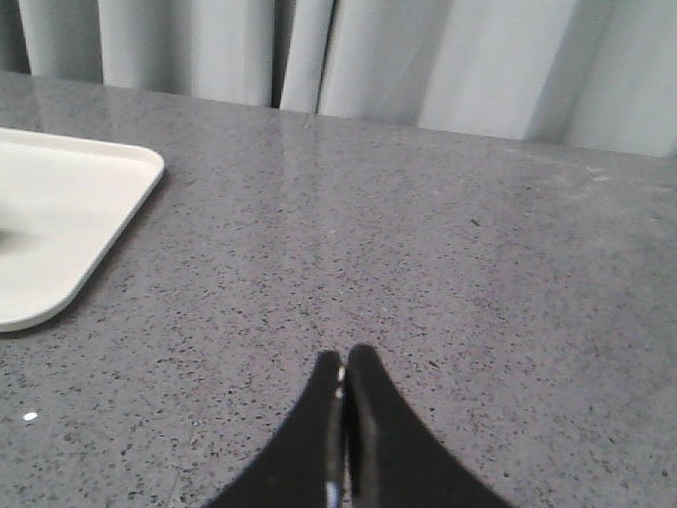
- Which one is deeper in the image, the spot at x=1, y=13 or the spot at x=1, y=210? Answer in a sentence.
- Depth comparison of the spot at x=1, y=210 and the spot at x=1, y=13: the farther is the spot at x=1, y=13.
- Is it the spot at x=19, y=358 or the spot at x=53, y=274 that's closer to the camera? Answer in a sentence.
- Comparing the spot at x=19, y=358 with the spot at x=53, y=274, the nearer to the camera is the spot at x=19, y=358.
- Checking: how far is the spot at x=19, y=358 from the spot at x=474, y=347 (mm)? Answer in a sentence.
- A string stretched from the spot at x=19, y=358 to the spot at x=474, y=347 would measure 256 millimeters.
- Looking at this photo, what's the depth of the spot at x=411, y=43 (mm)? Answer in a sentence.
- The spot at x=411, y=43 lies at roughly 601 millimeters from the camera.
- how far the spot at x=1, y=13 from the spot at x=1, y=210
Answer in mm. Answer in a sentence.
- The 3D distance between the spot at x=1, y=13 and the spot at x=1, y=210 comes to 336 millimeters.
